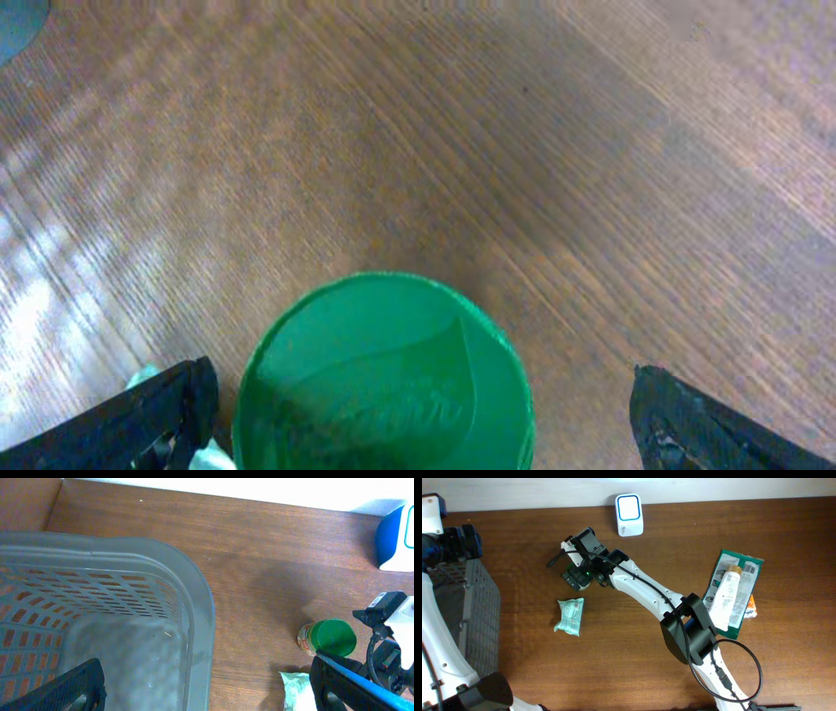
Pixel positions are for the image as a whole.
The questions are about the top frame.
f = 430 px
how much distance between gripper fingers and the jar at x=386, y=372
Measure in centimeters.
0.8 centimeters
